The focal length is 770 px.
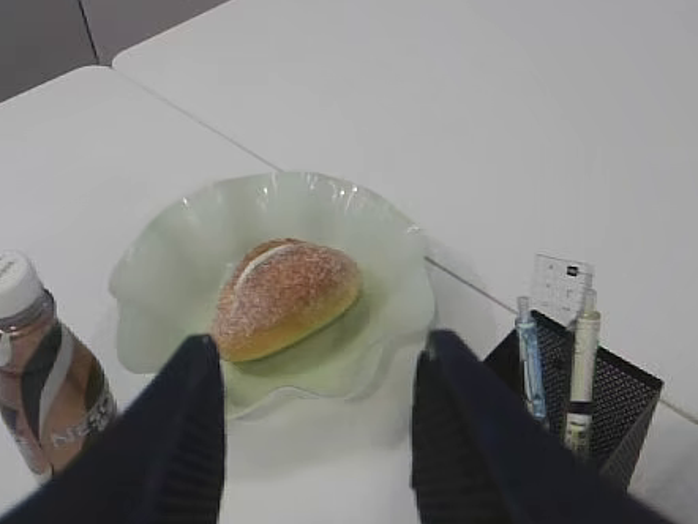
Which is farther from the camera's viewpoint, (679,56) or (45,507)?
(679,56)

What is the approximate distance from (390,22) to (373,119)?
0.199 meters

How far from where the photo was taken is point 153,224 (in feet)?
1.843

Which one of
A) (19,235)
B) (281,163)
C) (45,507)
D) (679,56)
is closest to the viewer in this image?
(45,507)

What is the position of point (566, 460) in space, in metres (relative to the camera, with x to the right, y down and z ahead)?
(0.023, 0.021, 0.085)

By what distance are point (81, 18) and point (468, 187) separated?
89.2 cm

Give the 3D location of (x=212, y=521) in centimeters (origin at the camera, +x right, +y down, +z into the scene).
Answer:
(-1.9, 3.6, 11.1)

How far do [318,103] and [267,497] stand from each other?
1.405 ft

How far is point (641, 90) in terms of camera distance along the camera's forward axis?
29.95 inches

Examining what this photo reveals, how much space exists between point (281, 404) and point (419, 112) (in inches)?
14.00

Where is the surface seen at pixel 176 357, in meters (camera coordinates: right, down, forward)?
(-0.024, 0.013, 0.110)

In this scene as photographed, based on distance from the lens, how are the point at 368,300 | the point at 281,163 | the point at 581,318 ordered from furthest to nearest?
the point at 281,163 → the point at 368,300 → the point at 581,318

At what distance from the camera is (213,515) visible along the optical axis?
0.365 ft

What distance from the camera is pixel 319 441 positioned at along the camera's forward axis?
0.496 metres

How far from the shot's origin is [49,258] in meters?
0.630

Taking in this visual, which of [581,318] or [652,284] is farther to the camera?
[652,284]

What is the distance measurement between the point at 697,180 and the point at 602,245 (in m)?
0.121

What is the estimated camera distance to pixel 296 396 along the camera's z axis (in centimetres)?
51.8

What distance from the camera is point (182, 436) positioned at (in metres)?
0.091

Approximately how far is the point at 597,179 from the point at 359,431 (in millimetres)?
319

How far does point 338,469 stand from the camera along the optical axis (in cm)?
48.1

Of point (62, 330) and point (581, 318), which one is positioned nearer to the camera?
point (581, 318)

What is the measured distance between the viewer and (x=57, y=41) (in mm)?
1274
